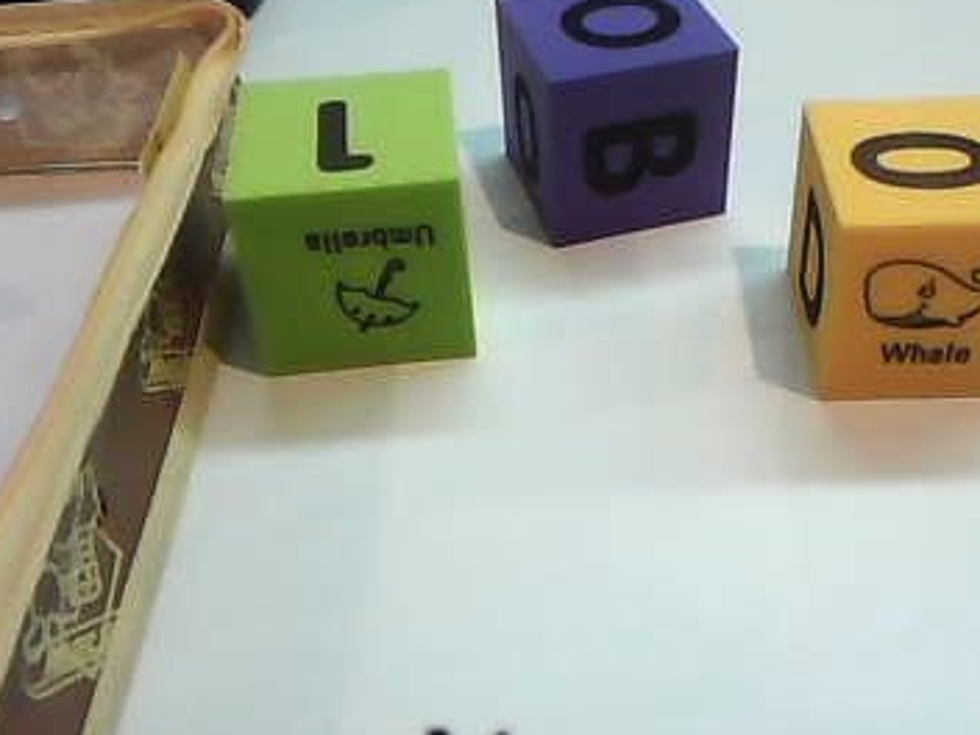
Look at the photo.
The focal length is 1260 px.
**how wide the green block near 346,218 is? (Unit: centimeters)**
Around 4.9cm

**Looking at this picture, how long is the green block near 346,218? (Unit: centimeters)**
Around 6.9cm

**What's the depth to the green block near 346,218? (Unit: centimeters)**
Around 27.3cm

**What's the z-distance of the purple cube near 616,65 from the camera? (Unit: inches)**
Around 12.3in

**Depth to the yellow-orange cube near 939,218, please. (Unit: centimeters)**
Around 25.9cm

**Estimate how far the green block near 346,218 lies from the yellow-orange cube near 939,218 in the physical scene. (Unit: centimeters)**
Around 12.5cm

